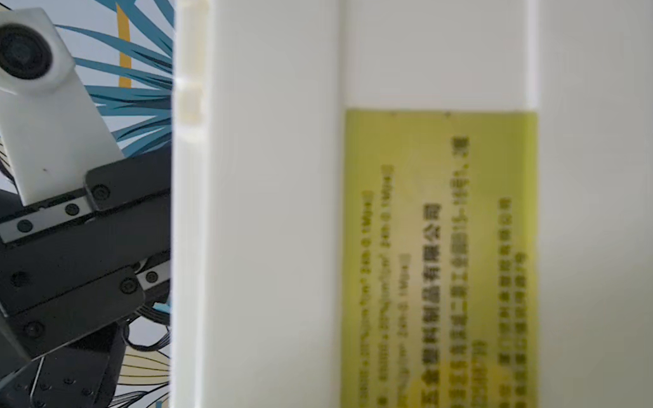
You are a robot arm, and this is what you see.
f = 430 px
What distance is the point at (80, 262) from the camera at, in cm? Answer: 22.4 cm.
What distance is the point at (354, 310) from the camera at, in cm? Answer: 6.6 cm.
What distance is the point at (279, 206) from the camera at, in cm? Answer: 6.9 cm.
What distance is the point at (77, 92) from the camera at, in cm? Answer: 24.2 cm.
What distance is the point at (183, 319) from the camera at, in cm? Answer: 7.0 cm.
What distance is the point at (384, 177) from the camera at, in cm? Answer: 6.7 cm.
